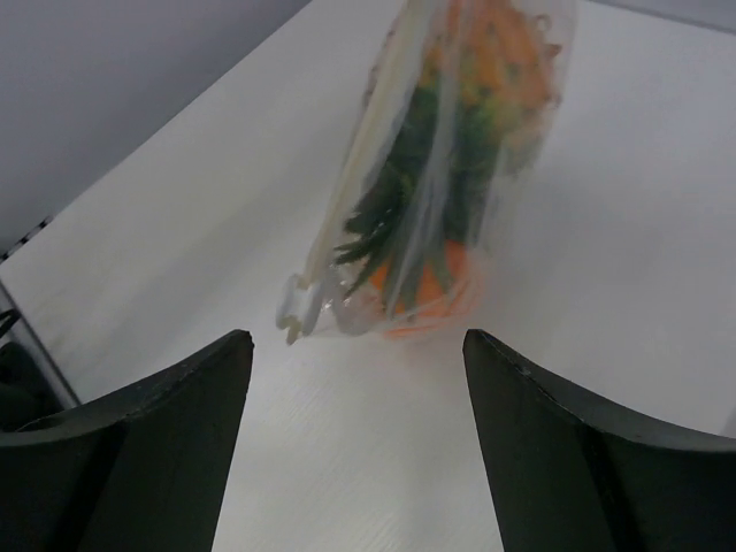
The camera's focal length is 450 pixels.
The spot at pixel column 139, row 242 appears at a camera distance of 50.7 centimeters.
In camera coordinates, the spot at pixel column 627, row 121 has a depth of 43.7 centimeters.
In this image, the depth of the spot at pixel column 84, row 208 is roughly 55.8 centimeters.
